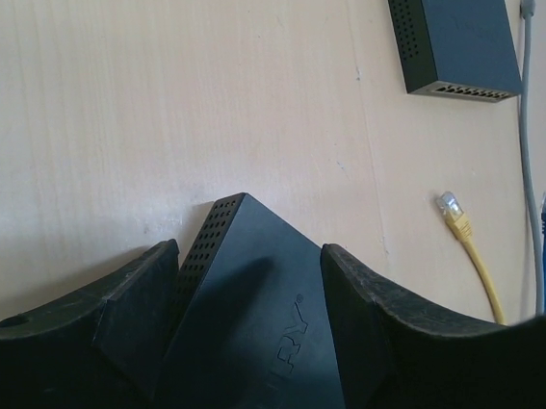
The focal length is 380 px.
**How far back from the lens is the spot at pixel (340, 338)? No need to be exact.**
12 centimeters

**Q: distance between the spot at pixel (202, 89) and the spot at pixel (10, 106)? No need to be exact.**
8 centimeters

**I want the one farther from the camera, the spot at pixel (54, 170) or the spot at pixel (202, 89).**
the spot at pixel (202, 89)

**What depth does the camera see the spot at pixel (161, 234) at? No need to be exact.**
15 centimeters

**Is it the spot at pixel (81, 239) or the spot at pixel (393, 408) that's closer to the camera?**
the spot at pixel (393, 408)

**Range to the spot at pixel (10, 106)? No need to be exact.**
13 centimeters

